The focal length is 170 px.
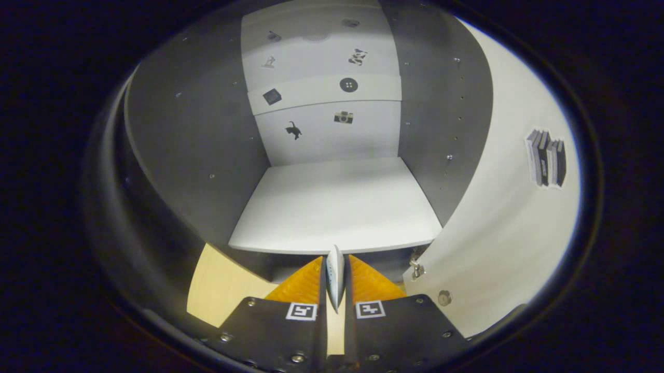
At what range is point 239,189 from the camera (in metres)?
0.285

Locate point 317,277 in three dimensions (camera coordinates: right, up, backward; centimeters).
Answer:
(-1.3, -7.0, -11.0)

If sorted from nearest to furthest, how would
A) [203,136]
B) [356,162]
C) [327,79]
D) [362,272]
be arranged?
[362,272], [203,136], [327,79], [356,162]

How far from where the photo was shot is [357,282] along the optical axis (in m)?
0.104

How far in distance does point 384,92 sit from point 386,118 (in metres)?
0.070

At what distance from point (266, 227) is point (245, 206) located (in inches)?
3.49

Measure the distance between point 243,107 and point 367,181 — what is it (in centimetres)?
31.8

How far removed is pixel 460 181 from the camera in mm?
167

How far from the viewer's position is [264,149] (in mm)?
386

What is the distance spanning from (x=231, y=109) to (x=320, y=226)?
11.68 inches

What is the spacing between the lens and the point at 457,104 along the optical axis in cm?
13.7

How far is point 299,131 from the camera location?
0.366 meters

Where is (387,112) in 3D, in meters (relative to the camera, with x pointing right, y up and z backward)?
(0.118, 0.209, -0.332)

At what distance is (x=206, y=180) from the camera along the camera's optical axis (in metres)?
0.197

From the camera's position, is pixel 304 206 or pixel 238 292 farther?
pixel 238 292

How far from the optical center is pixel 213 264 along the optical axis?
1.634 feet

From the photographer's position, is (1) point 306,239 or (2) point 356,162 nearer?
(1) point 306,239

